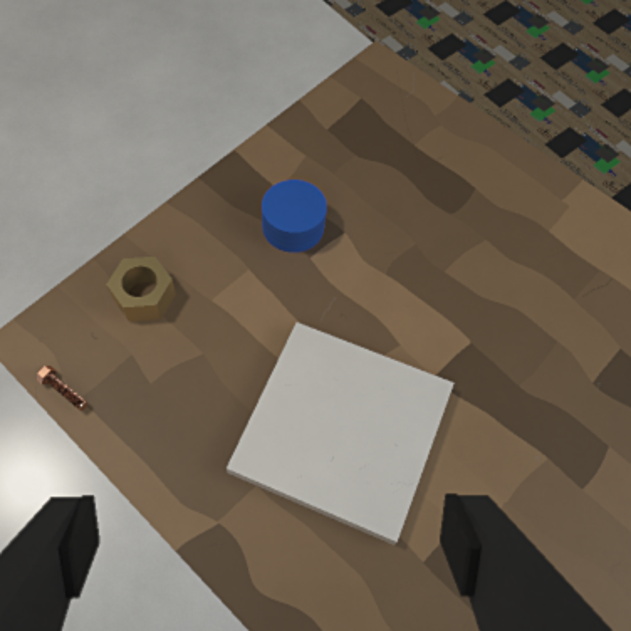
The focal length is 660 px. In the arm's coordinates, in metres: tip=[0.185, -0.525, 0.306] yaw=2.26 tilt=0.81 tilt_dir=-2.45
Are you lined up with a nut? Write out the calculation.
Nut: pixel (138, 276)
Where the gripper would land if it went straight down: (270, 606)
Error right in the image ≈ -0.077 m
Error up in the image ≈ 0.182 m
Image right, in the arm's axes = (cos(yaw), sin(yaw)) = (cos(2.26), sin(2.26)) = (-0.636, 0.772)
Image up, in the arm's axes = (-sin(yaw), cos(yaw)) = (-0.772, -0.636)
Move = error right · image right + error up · image up = -0.077 · (-0.636, 0.772) + 0.182 · (-0.772, -0.636) = (-0.092, -0.175) m
Goal = tip + move = (0.185, -0.525) + (-0.092, -0.175) = (0.093, -0.700) m
Length of the move = √((-0.092)² + (-0.175)²) = 0.198 m
Lined up (within 0.02 m)? 0.198 ≥ 0.02, so no
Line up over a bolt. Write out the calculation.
Bolt: pixel (61, 386)
Where the gripper would land if it went straight down: (270, 606)
Error right in the image ≈ -0.113 m
Error up in the image ≈ 0.113 m
Image right, in the arm's axes = (cos(yaw), sin(yaw)) = (cos(2.26), sin(2.26)) = (-0.636, 0.772)
Image up, in the arm's axes = (-sin(yaw), cos(yaw)) = (-0.772, -0.636)
Move = error right · image right + error up · image up = -0.113 · (-0.636, 0.772) + 0.113 · (-0.772, -0.636) = (-0.015, -0.159) m
Goal = tip + move = (0.185, -0.525) + (-0.015, -0.159) = (0.170, -0.684) m
Length of the move = √((-0.015)² + (-0.159)²) = 0.160 m
Lined up before moving (within 0.02 m)? 0.160 ≥ 0.02, so no
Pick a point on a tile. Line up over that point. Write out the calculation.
Tile: pixel (343, 432)
Where the gripper would land if it went straight down: (270, 606)
Error right in the image ≈ 0.038 m
Error up in the image ≈ 0.085 m
Image right, in the arm's axes = (cos(yaw), sin(yaw)) = (cos(2.26), sin(2.26)) = (-0.636, 0.772)
Image up, in the arm's axes = (-sin(yaw), cos(yaw)) = (-0.772, -0.636)
Move = error right · image right + error up · image up = 0.038 · (-0.636, 0.772) + 0.085 · (-0.772, -0.636) = (-0.090, -0.025) m
Goal = tip + move = (0.185, -0.525) + (-0.090, -0.025) = (0.095, -0.550) m
Length of the move = √((-0.090)² + (-0.025)²) = 0.093 m
Lined up before moving (within 0.02 m)? 0.093 ≥ 0.02, so no
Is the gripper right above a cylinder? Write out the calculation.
Cylinder: pixel (294, 215)
Where the gripper would land if it went straight down: (270, 606)
Error right in the image ≈ 0.015 m
Error up in the image ≈ 0.215 m
Image right, in the arm's axes = (cos(yaw), sin(yaw)) = (cos(2.26), sin(2.26)) = (-0.636, 0.772)
Image up, in the arm's axes = (-sin(yaw), cos(yaw)) = (-0.772, -0.636)
Move = error right · image right + error up · image up = 0.015 · (-0.636, 0.772) + 0.215 · (-0.772, -0.636) = (-0.176, -0.125) m
Goal = tip + move = (0.185, -0.525) + (-0.176, -0.125) = (0.009, -0.650) m
Length of the move = √((-0.176)² + (-0.125)²) = 0.216 m
Lined up (within 0.02 m)? 0.216 ≥ 0.02, so no
